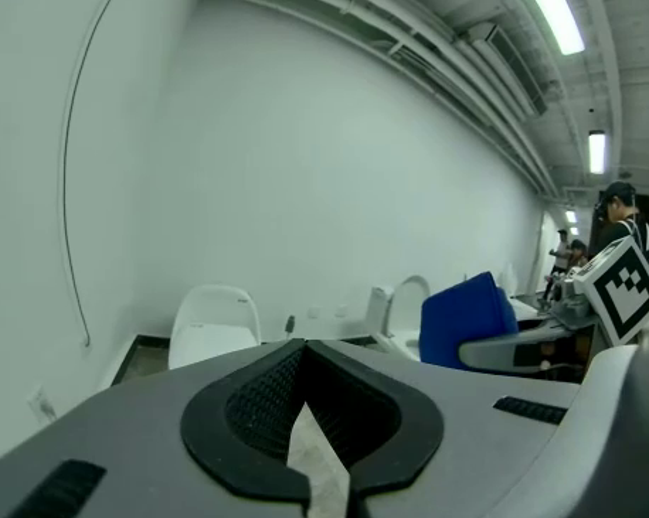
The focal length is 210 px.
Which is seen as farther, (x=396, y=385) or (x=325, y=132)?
(x=325, y=132)

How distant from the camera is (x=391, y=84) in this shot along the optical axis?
1549mm

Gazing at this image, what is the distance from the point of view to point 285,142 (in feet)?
4.300

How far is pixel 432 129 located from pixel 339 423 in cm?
250.5

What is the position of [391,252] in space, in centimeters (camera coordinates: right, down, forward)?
(61.5, -5.3, 193.6)

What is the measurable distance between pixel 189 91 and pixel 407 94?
1860 millimetres

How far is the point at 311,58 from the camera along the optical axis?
120.7cm

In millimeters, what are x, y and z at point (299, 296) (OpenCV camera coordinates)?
(-188, 293, 1642)

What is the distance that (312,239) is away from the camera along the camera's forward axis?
157.3 cm

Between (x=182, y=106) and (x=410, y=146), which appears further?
(x=410, y=146)

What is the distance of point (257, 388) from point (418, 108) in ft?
7.986

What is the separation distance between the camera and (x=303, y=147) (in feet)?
4.512

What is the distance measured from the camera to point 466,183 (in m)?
2.256

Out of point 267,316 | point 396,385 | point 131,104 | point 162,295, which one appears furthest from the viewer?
point 267,316

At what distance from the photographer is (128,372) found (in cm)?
91.9

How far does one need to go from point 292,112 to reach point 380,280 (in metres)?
1.571

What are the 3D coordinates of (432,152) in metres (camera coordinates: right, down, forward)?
(1.118, -1.052, 1.913)

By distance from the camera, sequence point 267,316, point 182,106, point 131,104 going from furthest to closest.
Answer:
point 267,316 > point 182,106 > point 131,104

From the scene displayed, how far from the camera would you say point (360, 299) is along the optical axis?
6.265 feet

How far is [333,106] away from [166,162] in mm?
1245

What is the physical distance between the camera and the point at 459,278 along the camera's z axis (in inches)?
101.14

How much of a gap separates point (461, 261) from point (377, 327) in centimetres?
170.1
